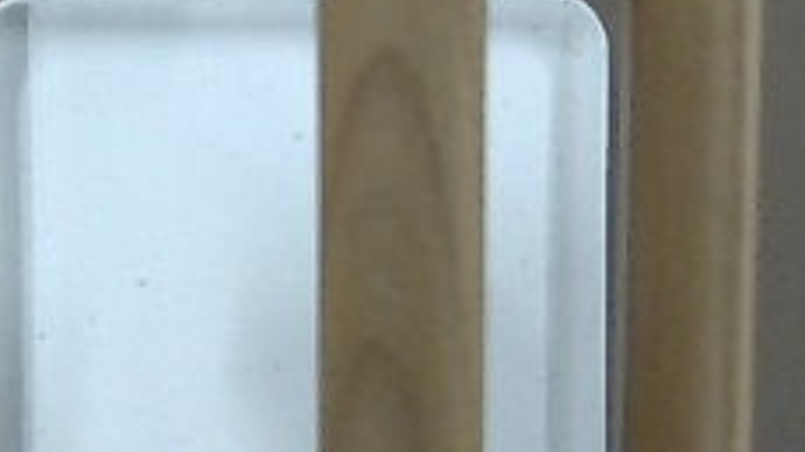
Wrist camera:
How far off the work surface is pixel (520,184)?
It's 0.0 centimetres up.
